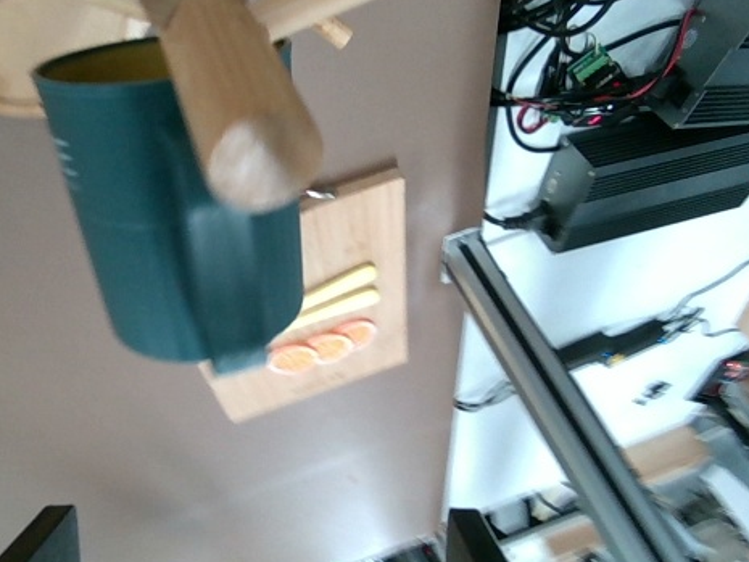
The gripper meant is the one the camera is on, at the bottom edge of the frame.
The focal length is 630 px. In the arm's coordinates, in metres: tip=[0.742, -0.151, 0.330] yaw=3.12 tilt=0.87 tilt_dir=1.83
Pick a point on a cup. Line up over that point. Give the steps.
Cup: pixel (176, 213)
Going straight down, the gripper lands at: (213, 381)
Gap right in the image: about 0.002 m
Gap up in the image: about 0.061 m
Image right, in the arm's axes = (cos(yaw), sin(yaw)) = (cos(3.12), sin(3.12)) = (-1.000, 0.022)
Image up, in the arm's axes = (-sin(yaw), cos(yaw)) = (-0.022, -1.000)
Move = gap right * image right + gap up * image up = 0.002 * (-1.000, 0.022) + 0.061 * (-0.022, -1.000) = (-0.003, -0.061) m
Target = tip + move = (0.742, -0.151) + (-0.003, -0.061) = (0.739, -0.212) m
Distance to move = sqrt((-0.003)^2 + (-0.061)^2) = 0.061 m
Lined up before the move (within 0.02 m)? 0.061 >= 0.02, so no
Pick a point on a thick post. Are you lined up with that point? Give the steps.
Thick post: pixel (224, 68)
Going straight down, the gripper lands at: (213, 381)
Gap right in the image: about 0.017 m
Gap up in the image: about 0.097 m
Image right, in the arm's axes = (cos(yaw), sin(yaw)) = (cos(3.12), sin(3.12)) = (-1.000, 0.022)
Image up, in the arm's axes = (-sin(yaw), cos(yaw)) = (-0.022, -1.000)
Move = gap right * image right + gap up * image up = 0.017 * (-1.000, 0.022) + 0.097 * (-0.022, -1.000) = (-0.019, -0.097) m
Target = tip + move = (0.742, -0.151) + (-0.019, -0.097) = (0.723, -0.248) m
Distance to move = sqrt((-0.019)^2 + (-0.097)^2) = 0.099 m
Lined up (within 0.02 m)? 0.099 >= 0.02, so no
